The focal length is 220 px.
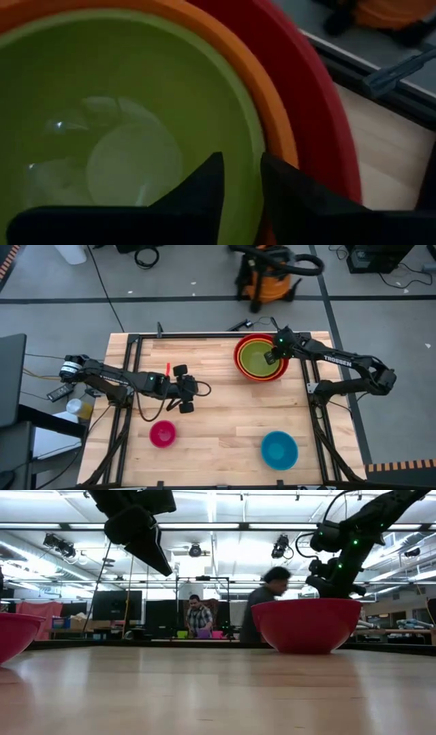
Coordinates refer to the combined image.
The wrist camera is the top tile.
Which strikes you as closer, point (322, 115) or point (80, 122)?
point (322, 115)

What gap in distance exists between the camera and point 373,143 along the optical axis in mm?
211

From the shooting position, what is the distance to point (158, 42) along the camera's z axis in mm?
135

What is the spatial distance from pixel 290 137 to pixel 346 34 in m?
0.210

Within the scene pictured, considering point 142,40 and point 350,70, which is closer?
point 142,40

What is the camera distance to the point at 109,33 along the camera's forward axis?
0.135 metres

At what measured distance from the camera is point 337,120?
10.3 centimetres

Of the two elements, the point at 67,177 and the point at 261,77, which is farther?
the point at 67,177

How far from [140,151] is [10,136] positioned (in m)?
0.081

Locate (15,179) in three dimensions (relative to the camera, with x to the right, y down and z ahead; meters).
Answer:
(-0.131, 0.036, 0.141)

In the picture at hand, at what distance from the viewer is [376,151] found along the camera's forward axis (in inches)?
8.23

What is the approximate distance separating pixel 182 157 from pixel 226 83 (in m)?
0.071

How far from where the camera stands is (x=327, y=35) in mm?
244

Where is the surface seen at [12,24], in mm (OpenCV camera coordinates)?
(-121, -58, 129)

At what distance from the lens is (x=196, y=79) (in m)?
0.140

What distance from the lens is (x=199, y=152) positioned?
0.500 feet

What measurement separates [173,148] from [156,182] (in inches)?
1.07
